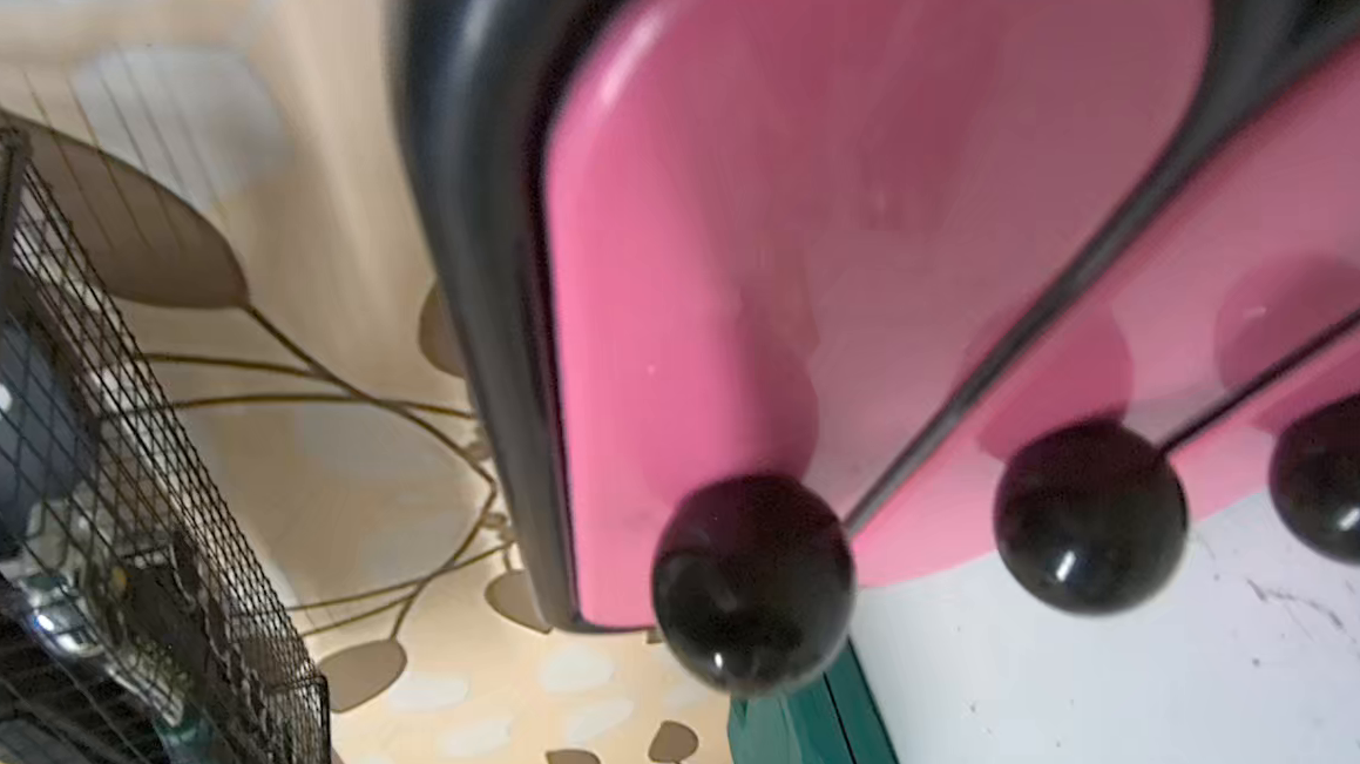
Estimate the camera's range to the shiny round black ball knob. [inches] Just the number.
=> 4.0
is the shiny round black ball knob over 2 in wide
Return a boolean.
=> False
